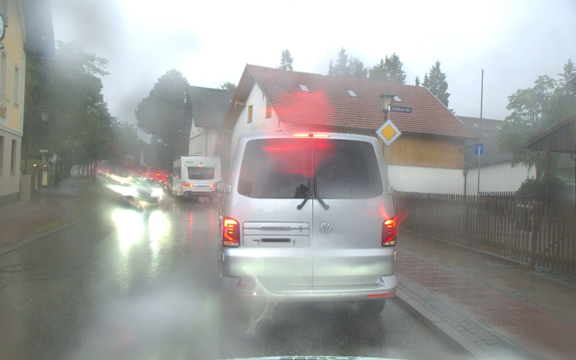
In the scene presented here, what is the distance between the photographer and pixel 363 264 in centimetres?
470

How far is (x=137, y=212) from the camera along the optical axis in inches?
915

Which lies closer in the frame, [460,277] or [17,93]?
[460,277]

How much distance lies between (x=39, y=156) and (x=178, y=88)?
37406mm

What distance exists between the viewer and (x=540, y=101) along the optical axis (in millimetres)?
27275

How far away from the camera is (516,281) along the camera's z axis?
685cm

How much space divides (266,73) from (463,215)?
27100mm

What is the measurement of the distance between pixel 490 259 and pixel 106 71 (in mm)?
44455

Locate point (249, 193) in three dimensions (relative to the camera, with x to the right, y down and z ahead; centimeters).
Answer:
(-41, 15, 464)

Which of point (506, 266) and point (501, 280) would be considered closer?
point (501, 280)

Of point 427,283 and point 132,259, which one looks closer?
point 427,283

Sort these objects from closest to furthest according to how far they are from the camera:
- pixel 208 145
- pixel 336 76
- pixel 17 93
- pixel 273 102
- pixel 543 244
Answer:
pixel 543 244, pixel 17 93, pixel 273 102, pixel 336 76, pixel 208 145

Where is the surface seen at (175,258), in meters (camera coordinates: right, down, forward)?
(-2.22, 1.46, 9.15)

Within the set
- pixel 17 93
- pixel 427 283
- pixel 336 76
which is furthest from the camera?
pixel 336 76

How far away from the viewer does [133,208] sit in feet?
75.9

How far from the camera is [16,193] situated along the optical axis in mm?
21375

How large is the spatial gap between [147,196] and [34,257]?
14.3 meters

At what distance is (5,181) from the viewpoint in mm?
19043

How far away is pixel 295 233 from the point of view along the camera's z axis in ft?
15.4

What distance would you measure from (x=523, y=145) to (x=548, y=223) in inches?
621

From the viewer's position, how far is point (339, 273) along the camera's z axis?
182 inches

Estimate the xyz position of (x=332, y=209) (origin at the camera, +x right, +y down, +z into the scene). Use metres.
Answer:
(0.39, 0.30, 4.70)

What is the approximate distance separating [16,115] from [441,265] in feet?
64.0
